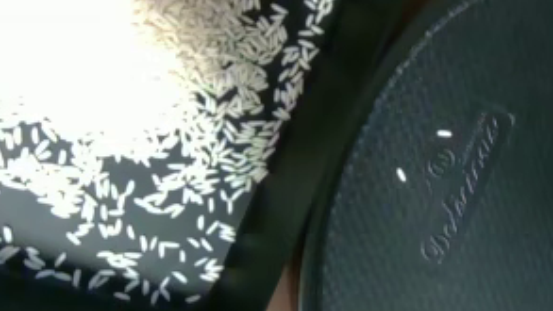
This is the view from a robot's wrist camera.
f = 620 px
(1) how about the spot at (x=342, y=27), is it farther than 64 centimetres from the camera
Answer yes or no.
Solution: no
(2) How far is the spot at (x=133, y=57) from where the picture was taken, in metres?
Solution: around 0.245 metres
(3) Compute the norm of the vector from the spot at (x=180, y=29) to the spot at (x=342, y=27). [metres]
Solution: around 0.065 metres
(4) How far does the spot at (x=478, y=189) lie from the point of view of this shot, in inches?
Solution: around 11.4 inches
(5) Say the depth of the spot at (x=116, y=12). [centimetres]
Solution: around 24.1 centimetres
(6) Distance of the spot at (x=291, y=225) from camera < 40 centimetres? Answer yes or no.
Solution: yes
